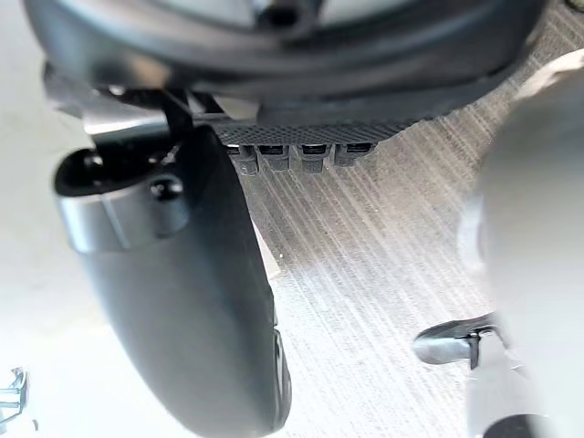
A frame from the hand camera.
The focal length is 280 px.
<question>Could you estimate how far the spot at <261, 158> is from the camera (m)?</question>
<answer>Around 0.111 m.</answer>
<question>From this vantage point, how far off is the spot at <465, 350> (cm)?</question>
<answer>About 51.8 cm from the camera.</answer>
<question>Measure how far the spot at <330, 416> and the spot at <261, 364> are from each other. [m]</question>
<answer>That's roughly 0.707 m.</answer>
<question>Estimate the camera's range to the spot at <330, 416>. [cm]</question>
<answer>Estimated at 63.2 cm.</answer>
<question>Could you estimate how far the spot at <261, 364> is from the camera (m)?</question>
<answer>That's 0.067 m.</answer>
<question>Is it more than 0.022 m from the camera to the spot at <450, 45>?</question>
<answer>Yes</answer>
